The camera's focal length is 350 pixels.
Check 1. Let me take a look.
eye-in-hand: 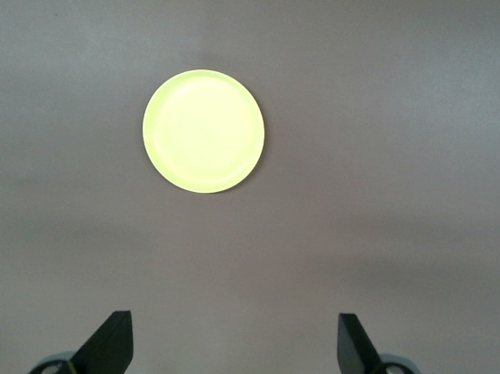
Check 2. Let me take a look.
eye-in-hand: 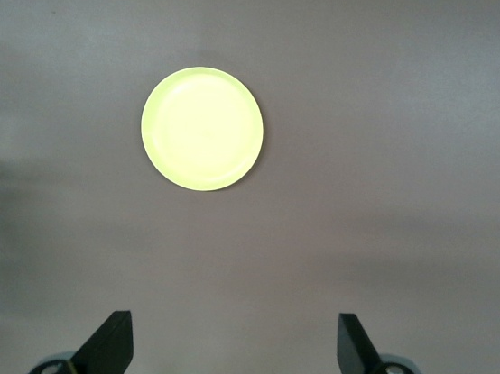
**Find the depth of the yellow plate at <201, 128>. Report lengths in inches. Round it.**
That's 21 inches.

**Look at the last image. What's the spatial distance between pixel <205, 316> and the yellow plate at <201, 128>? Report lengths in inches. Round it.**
Somewhere around 13 inches.

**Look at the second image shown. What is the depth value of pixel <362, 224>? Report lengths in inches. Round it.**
That's 22 inches.

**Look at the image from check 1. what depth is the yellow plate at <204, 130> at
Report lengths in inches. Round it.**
About 21 inches.

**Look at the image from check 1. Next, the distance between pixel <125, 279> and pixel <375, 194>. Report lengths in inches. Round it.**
My estimate is 17 inches.

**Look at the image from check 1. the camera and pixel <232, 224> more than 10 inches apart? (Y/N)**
Y

